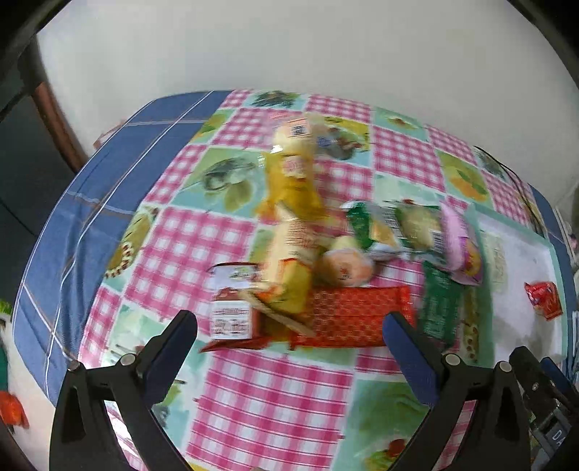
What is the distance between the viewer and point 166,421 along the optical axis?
5.18 inches

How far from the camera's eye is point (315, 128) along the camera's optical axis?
24.9 cm

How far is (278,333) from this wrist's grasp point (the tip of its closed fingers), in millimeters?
46

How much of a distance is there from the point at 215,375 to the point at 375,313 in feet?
0.483

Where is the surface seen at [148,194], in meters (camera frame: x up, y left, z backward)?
(0.074, 0.190, -0.254)

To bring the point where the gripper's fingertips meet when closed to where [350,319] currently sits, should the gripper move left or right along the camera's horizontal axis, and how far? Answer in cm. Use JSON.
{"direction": "right", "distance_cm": 5.2}

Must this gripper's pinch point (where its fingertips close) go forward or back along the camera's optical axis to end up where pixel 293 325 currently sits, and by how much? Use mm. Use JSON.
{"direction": "forward", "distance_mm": 24}

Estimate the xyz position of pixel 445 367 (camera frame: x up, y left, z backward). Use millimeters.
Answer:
(-43, -58, -58)

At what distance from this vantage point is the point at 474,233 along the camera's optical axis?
202 mm

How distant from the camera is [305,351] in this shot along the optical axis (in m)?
0.172

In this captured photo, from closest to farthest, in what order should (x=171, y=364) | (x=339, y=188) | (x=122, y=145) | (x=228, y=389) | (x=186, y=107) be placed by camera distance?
(x=171, y=364) < (x=228, y=389) < (x=339, y=188) < (x=122, y=145) < (x=186, y=107)

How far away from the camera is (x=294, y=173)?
0.197m

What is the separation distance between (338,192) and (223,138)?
197 millimetres

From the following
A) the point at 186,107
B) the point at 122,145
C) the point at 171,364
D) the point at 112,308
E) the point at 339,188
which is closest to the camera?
the point at 171,364

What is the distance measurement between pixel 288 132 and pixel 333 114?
14.6 centimetres

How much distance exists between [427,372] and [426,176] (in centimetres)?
30.1

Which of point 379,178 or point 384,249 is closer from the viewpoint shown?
point 384,249

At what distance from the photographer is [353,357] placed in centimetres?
16.8

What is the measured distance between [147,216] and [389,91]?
47.6 centimetres

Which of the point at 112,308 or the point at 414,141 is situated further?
the point at 414,141

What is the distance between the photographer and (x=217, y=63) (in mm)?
356

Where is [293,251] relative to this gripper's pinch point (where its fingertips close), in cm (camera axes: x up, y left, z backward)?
(3.3, -0.4, -2.6)

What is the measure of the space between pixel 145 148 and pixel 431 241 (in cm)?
45.9

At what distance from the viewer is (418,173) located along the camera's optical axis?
10.69 inches

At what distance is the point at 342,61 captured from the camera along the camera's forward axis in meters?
0.308

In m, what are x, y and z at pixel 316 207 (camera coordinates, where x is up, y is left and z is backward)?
(0.039, -0.026, -0.205)

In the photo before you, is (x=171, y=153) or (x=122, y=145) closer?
(x=171, y=153)
